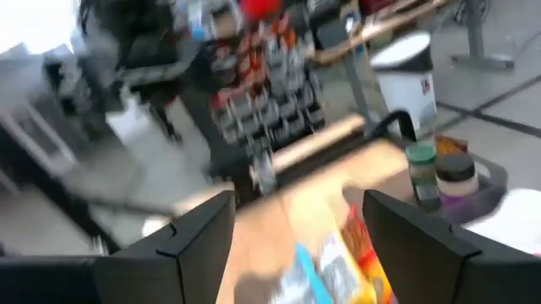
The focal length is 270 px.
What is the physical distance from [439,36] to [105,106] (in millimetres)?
4193

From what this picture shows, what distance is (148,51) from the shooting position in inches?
10.76

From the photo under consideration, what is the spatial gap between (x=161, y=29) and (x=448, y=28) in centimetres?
435.4

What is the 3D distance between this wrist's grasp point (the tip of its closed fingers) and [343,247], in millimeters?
248

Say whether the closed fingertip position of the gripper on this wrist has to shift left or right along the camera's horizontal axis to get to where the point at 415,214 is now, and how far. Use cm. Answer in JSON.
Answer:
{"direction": "right", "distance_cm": 3.2}

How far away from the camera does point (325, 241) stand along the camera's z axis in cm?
36.0

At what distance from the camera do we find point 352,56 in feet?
7.94

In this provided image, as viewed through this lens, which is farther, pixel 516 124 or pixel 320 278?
pixel 516 124

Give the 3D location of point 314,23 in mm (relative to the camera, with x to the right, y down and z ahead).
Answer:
(320, -974, 2026)

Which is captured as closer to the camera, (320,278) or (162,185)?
(320,278)

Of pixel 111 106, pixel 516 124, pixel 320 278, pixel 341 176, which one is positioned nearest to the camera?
pixel 111 106

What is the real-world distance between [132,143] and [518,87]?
18.836 feet

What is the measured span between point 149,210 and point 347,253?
511 mm

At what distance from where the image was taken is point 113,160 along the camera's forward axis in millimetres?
5274

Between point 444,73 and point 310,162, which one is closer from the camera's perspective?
point 310,162

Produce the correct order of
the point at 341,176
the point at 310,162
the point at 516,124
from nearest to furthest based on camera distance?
the point at 341,176, the point at 310,162, the point at 516,124

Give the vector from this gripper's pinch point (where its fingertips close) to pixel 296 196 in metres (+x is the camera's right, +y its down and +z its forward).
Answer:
(0.047, 0.082, 0.536)

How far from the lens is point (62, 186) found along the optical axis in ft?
1.92

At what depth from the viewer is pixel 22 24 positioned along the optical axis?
3410 millimetres

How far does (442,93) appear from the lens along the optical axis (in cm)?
240.3

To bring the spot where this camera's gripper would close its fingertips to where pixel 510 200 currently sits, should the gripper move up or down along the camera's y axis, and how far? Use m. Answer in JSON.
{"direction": "down", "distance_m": 0.038}

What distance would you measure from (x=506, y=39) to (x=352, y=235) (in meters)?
3.43

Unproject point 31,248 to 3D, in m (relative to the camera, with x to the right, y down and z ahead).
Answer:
(-3.052, 1.207, 3.435)

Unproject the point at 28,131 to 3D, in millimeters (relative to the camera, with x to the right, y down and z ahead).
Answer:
(-4075, -376, 4519)

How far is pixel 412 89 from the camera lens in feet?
6.46

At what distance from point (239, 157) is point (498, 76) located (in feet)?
8.59

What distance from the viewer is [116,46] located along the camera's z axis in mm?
263
